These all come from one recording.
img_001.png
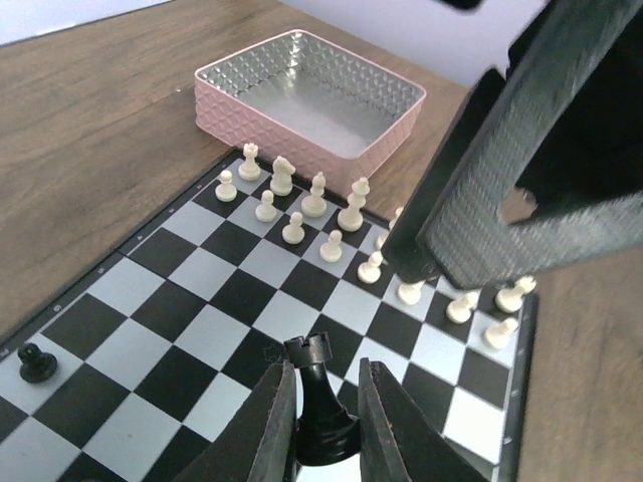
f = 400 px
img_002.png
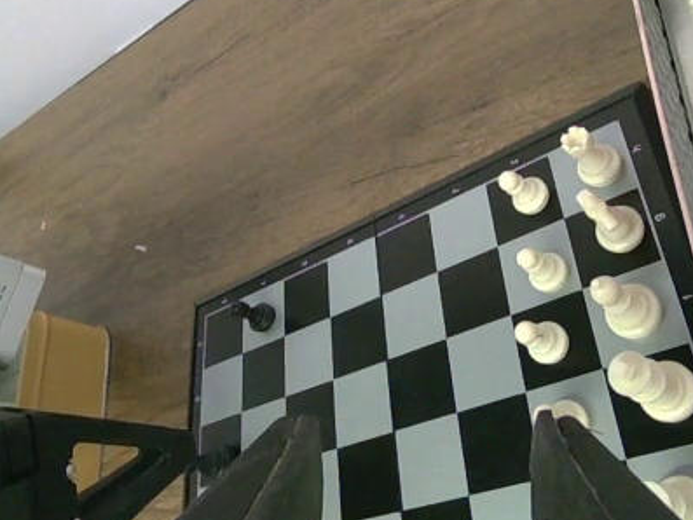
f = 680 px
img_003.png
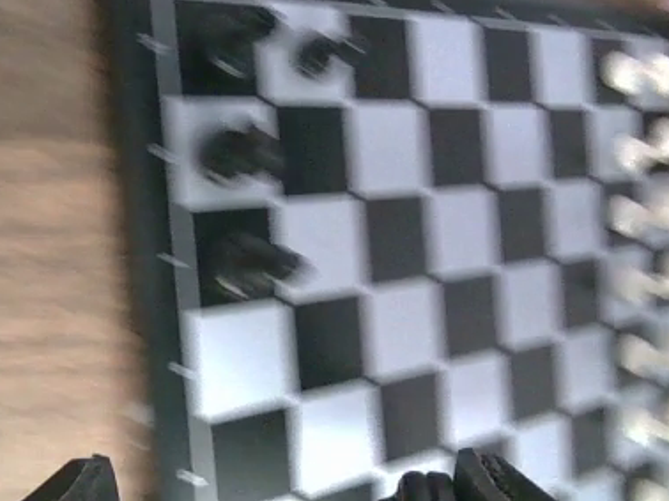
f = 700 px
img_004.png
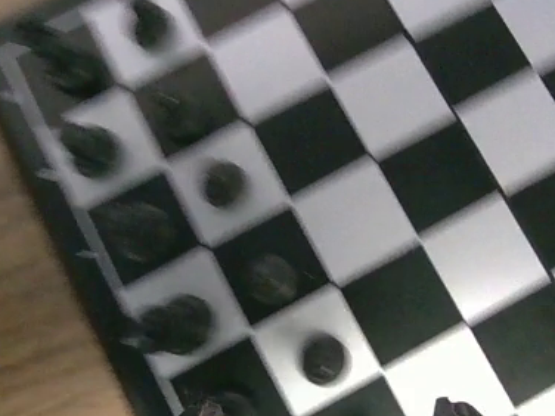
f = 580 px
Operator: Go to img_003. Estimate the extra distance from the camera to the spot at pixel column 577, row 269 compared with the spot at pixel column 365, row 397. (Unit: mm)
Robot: The distance from the camera to the spot at pixel column 577, row 269 exceeds that to the spot at pixel column 365, row 397 by 62 millimetres.
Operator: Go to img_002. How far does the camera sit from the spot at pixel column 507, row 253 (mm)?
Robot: The camera is separated from the spot at pixel column 507, row 253 by 281 millimetres.
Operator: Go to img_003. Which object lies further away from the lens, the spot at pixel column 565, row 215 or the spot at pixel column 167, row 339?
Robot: Between the spot at pixel column 565, row 215 and the spot at pixel column 167, row 339, the object deeper in the scene is the spot at pixel column 565, row 215.
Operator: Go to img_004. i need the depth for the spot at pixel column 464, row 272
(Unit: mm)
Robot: The camera is separated from the spot at pixel column 464, row 272 by 185 millimetres.
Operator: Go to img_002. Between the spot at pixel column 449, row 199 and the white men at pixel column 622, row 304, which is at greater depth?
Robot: Of the two, the spot at pixel column 449, row 199 and the white men at pixel column 622, row 304, the farther is the spot at pixel column 449, row 199.
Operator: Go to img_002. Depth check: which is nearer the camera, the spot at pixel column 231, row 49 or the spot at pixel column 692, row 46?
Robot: Comparing the spot at pixel column 231, row 49 and the spot at pixel column 692, row 46, the smaller distance from the camera belongs to the spot at pixel column 692, row 46.
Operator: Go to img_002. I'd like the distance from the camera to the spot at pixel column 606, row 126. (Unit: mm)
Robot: The spot at pixel column 606, row 126 has a depth from the camera of 267 millimetres.
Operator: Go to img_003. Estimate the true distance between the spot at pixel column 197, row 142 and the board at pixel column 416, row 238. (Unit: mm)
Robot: The Euclidean distance from the spot at pixel column 197, row 142 to the board at pixel column 416, row 238 measures 89 millimetres.
